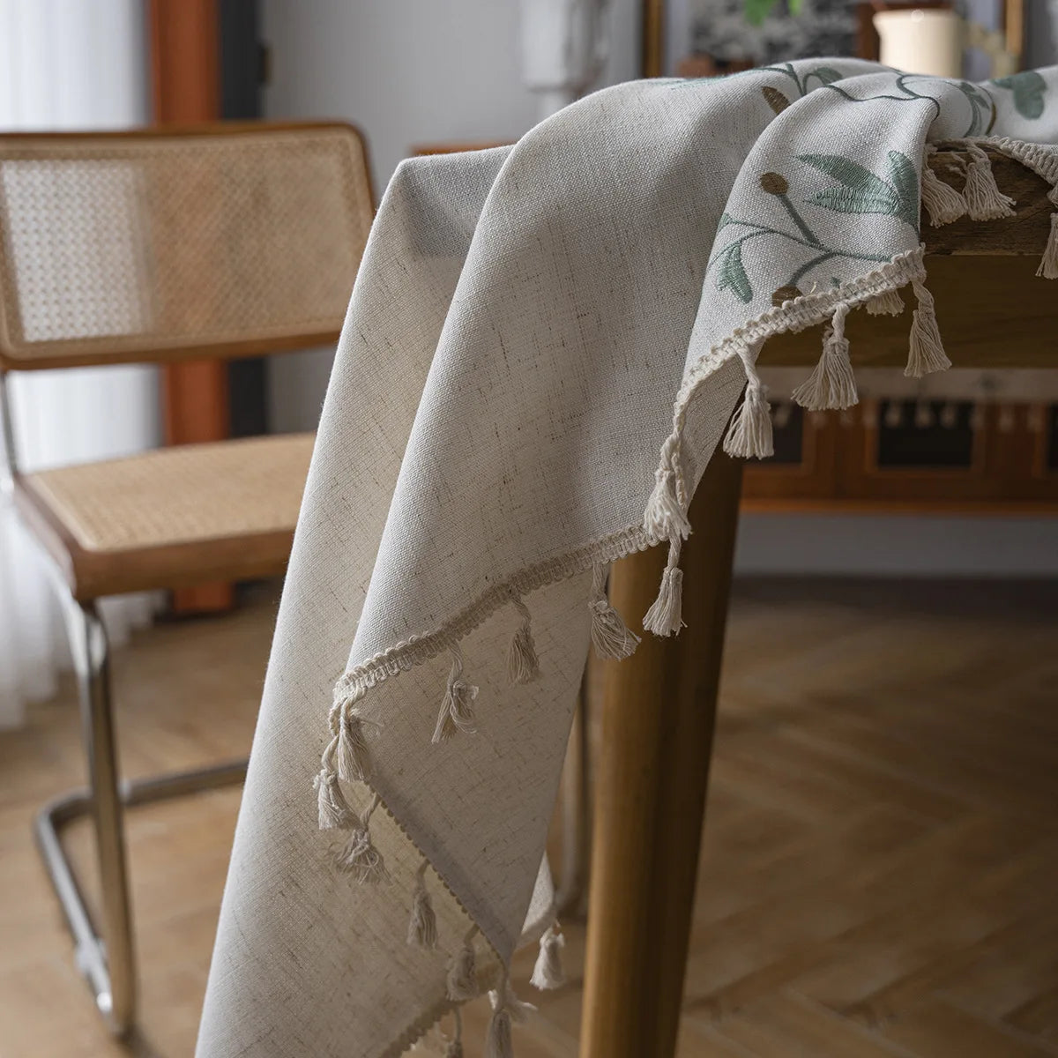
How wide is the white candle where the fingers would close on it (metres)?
0.08m
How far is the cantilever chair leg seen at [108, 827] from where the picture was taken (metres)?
1.97m
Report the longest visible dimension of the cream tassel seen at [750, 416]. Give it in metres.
0.06m
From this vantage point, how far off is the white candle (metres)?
1.89m
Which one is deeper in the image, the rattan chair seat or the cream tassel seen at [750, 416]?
The rattan chair seat
